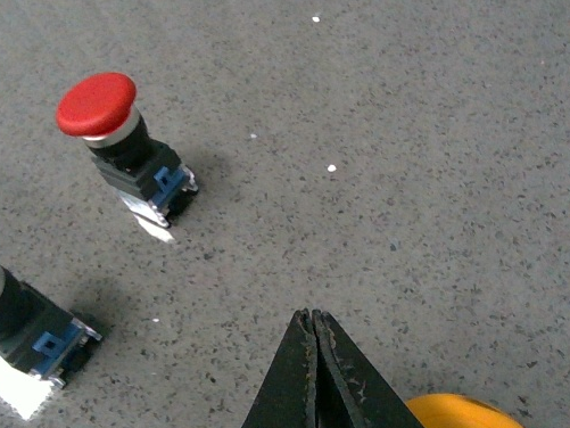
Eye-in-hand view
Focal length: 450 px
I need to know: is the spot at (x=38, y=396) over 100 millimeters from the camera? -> Yes.
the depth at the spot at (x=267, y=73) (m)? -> The spot at (x=267, y=73) sits about 0.297 meters away.
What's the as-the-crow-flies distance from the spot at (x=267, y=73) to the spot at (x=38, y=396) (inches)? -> Somewhere around 8.9 inches.
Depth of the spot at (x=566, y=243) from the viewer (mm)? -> 190 millimeters or so.
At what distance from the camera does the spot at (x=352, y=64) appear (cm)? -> Depth: 28.4 centimeters.
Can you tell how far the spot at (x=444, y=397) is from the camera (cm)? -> Roughly 10.0 centimeters.
